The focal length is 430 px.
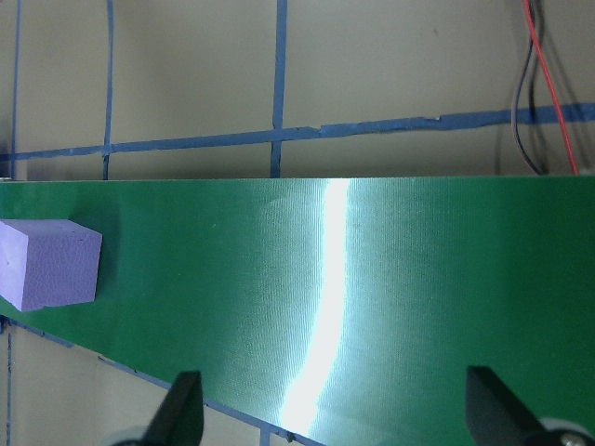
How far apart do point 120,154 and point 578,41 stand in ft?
1.380

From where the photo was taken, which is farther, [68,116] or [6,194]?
[68,116]

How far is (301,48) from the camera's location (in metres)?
0.331

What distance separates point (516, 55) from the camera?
24.6 cm

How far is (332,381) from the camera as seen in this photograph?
239 millimetres

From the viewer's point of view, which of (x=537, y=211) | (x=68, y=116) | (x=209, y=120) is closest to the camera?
(x=537, y=211)

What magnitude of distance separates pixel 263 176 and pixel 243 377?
158 mm

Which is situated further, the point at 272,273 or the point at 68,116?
the point at 68,116

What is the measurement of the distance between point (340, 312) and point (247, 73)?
0.741ft

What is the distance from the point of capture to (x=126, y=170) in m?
0.461

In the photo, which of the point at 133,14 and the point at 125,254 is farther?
the point at 133,14

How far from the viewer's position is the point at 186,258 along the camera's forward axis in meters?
0.307

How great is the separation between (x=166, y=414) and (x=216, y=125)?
0.992 feet

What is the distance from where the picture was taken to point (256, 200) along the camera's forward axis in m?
0.269

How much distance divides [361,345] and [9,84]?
0.663 metres

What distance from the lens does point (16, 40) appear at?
2.015 ft

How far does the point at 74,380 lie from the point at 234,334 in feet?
1.208

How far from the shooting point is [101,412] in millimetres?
500

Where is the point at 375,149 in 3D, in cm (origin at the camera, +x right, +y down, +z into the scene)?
(5.1, -5.1, 29.6)

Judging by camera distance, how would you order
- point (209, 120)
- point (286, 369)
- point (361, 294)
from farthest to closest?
point (209, 120), point (286, 369), point (361, 294)

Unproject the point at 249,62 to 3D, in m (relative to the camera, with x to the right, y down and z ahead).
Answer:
(-0.043, -0.134, 0.361)

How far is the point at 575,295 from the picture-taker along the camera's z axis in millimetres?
174

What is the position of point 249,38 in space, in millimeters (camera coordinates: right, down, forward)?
(-43, -155, 361)
